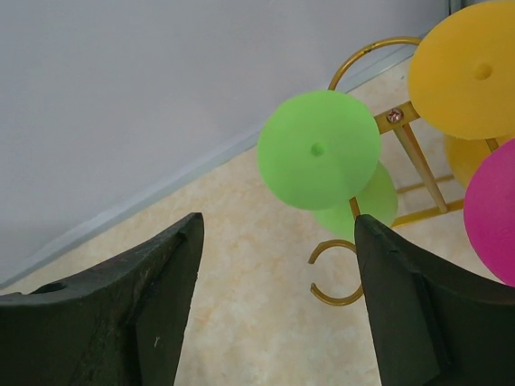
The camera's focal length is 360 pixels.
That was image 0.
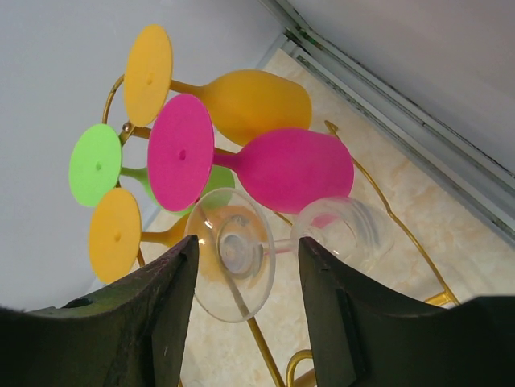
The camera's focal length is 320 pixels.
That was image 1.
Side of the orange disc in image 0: right.
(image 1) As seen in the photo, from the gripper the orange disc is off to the left.
